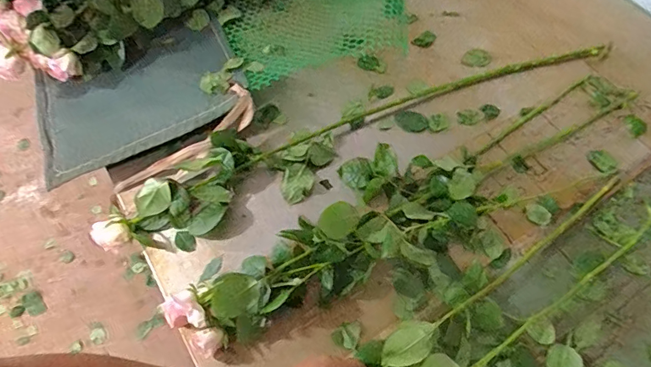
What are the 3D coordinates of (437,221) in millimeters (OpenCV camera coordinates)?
(155, 53, 589)

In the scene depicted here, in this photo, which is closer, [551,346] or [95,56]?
[551,346]

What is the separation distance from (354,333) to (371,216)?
0.154 m

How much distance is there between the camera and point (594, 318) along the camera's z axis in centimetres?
54.4

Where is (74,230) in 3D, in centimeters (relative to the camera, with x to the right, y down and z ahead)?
(-81.6, 15.2, 142.1)

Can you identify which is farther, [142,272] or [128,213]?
[142,272]

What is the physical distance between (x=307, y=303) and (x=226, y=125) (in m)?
0.288

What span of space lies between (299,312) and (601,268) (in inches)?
16.17

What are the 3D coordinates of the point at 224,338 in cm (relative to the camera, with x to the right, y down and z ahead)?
(-12.5, 19.1, 53.2)

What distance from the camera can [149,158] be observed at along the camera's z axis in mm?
669

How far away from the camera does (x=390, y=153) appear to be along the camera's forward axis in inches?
24.33

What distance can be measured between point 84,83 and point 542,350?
2.613ft

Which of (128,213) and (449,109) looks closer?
(128,213)

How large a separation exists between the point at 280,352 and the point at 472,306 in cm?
25.1

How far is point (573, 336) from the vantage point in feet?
1.761

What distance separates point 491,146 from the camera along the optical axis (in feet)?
2.200

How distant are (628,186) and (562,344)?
263 mm

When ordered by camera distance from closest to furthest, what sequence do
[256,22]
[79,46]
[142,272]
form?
[79,46] → [256,22] → [142,272]

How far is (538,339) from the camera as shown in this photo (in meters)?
0.537

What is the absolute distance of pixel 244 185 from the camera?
25.54 inches

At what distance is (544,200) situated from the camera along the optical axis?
60.5cm

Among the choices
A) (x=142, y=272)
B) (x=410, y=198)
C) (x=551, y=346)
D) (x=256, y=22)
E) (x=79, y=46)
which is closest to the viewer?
(x=551, y=346)

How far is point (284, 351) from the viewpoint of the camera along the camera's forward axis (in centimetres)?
54.6
